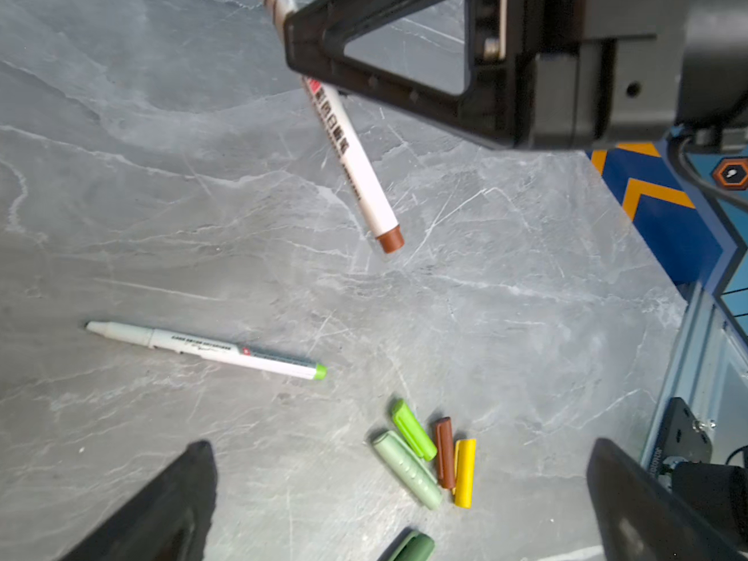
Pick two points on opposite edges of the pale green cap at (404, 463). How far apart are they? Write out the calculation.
Physical size ≈ 6.3 cm
Edges: (380, 435), (439, 503)
Apparent size = √((439 − 380)² + (503 − 435)²) = 90 px
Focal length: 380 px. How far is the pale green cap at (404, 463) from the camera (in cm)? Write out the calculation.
Distance from the camera = focal length × physical size ÷ apparent size = 380 × 6.3 ÷ 90 = 26.6 cm
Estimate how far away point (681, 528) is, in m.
0.070
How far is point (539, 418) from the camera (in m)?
0.338
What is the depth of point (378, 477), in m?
0.254
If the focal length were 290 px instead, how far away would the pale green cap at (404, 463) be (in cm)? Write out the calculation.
Distance from the camera = focal length × physical size ÷ apparent size = 290 × 6.3 ÷ 90 = 20.3 cm
